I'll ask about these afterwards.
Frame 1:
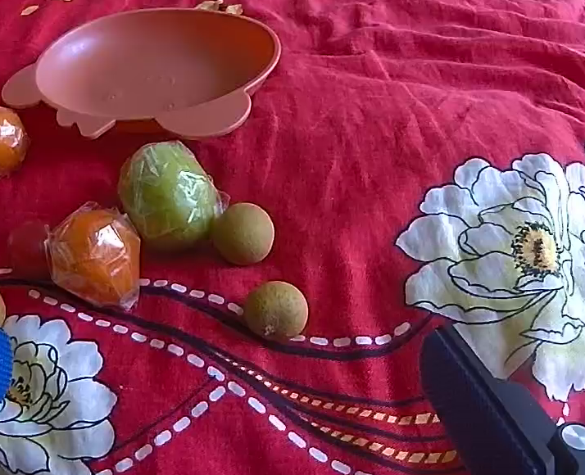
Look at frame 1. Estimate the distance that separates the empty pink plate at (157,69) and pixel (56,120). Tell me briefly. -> Somewhere around 8.0 cm.
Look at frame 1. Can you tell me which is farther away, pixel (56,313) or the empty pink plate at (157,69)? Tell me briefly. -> the empty pink plate at (157,69)
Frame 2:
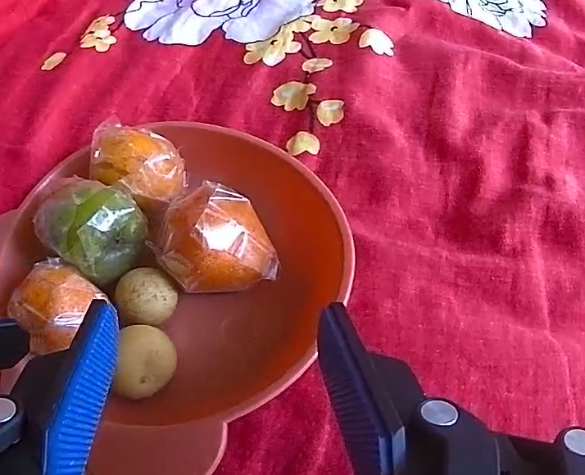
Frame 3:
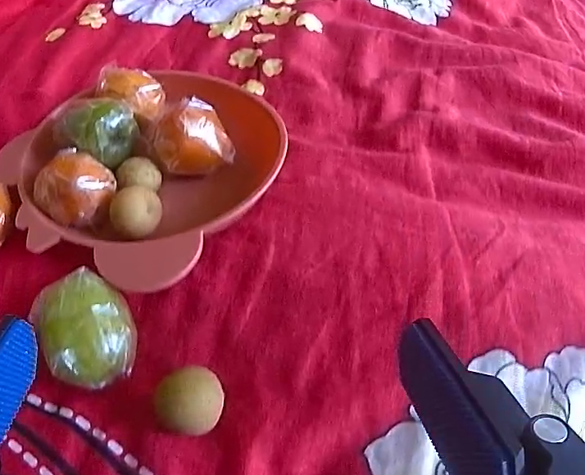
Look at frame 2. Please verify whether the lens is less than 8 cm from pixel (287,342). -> No
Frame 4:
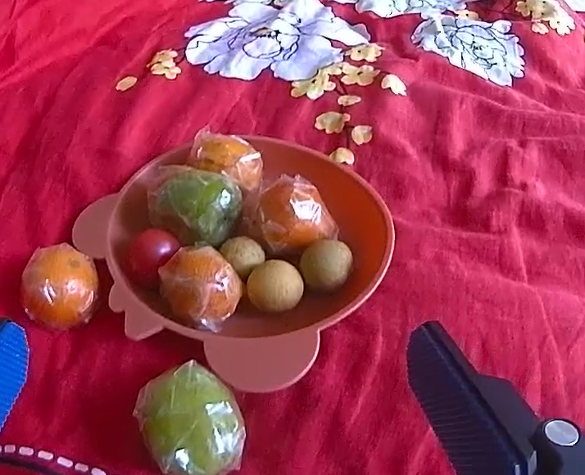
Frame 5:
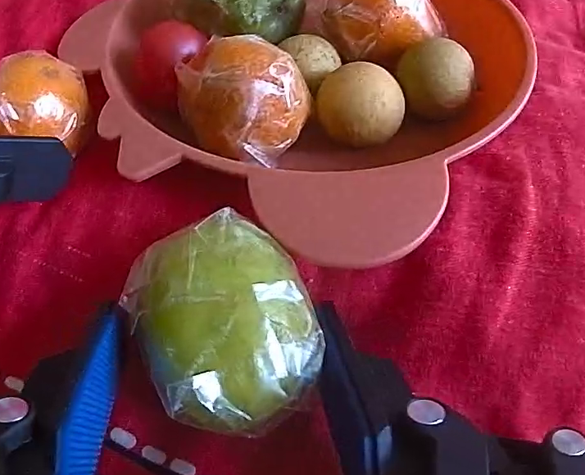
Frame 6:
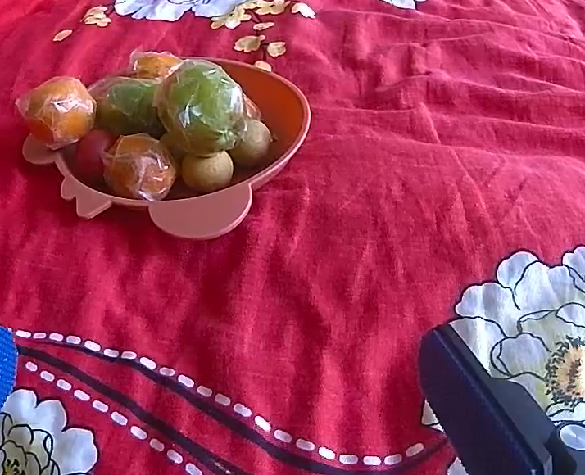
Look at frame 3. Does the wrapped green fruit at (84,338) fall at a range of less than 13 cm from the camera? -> No
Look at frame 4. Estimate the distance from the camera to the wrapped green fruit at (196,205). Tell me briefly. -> 24.2 cm from the camera.
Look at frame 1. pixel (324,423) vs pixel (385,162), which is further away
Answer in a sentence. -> It's pixel (385,162).
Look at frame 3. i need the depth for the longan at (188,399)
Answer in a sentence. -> It's roughly 17.2 cm from the lens.
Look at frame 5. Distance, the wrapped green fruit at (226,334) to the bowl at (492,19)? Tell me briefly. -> 13.6 cm or so.
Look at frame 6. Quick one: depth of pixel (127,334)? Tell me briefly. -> About 20.3 cm.
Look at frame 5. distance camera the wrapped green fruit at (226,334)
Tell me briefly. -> Maybe 9.5 cm.
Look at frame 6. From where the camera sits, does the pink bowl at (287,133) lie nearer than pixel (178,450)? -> No
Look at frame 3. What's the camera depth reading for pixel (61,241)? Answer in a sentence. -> I'd estimate 23.1 cm.
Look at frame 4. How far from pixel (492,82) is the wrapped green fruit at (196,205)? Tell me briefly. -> Approximately 26.3 cm.
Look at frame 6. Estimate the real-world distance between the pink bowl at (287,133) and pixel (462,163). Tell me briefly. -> Looks like 9.5 cm.
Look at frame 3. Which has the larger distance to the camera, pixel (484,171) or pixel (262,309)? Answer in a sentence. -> Pixel (484,171) is further.
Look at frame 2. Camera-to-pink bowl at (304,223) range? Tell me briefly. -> Maybe 19.1 cm.
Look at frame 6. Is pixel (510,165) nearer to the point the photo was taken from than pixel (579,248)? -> No
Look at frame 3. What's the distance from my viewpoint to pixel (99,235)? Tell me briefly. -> About 22.9 cm.
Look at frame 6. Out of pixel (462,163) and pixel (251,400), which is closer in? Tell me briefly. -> Looks like pixel (251,400).
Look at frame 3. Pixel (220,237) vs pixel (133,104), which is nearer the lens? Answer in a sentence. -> It's pixel (220,237).
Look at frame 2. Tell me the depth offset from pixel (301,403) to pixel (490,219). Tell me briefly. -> About 3.7 cm further away.
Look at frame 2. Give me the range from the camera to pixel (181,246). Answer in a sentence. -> The camera is 17.2 cm from pixel (181,246).
